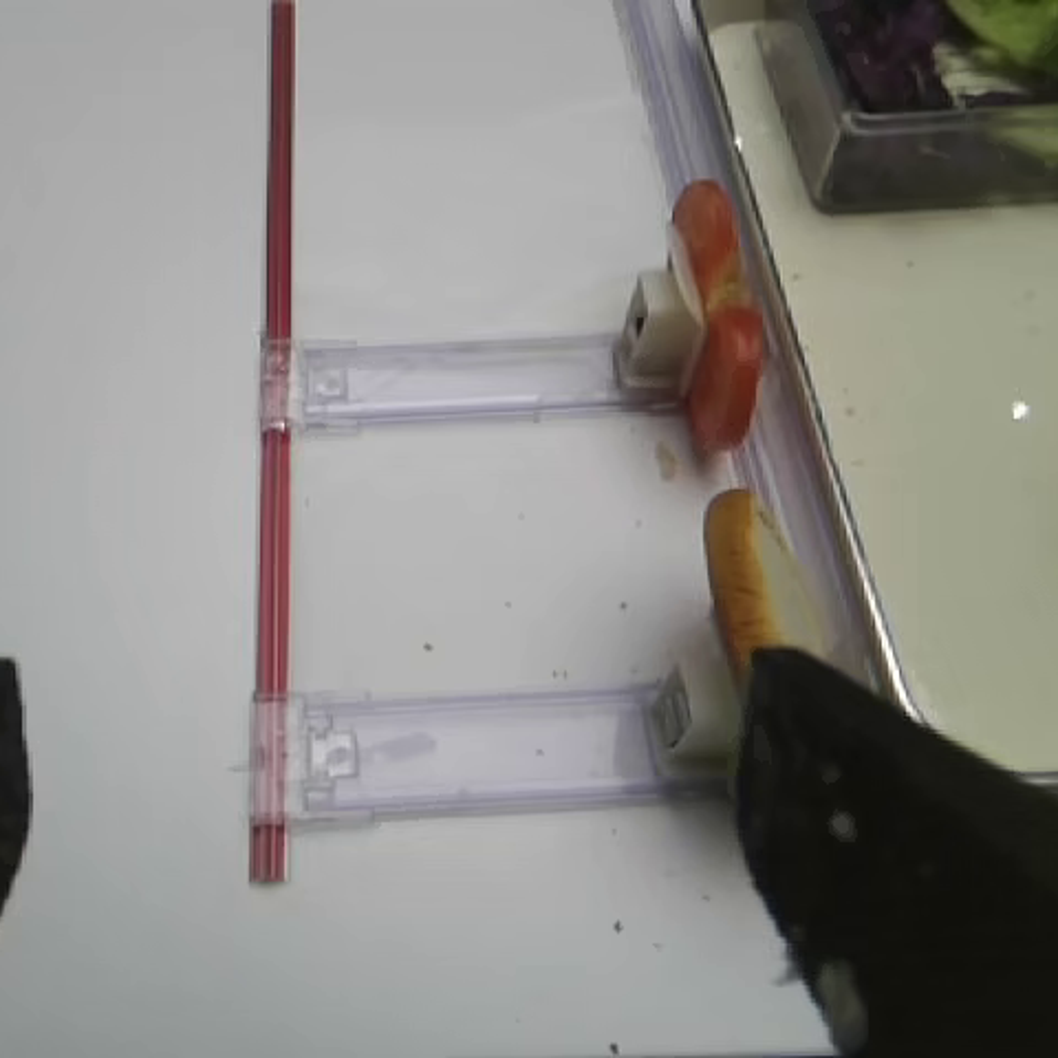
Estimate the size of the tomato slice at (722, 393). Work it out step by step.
Actual size ≈ 4.9 cm
Edge pixels: (708, 454), (744, 306)
Apparent size = √((744 - 708)² + (454 - 306)²) = 152 px
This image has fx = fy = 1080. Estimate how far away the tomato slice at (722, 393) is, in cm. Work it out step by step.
Depth = focal length × actual size / apparent size = 1080 × 4.9 / 152 = 34.8 cm
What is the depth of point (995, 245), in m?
0.426
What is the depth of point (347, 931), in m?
0.307
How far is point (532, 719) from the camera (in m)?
0.336
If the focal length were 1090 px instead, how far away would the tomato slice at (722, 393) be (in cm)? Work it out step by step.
Depth = focal length × actual size / apparent size = 1090 × 4.9 / 152 = 35.1 cm
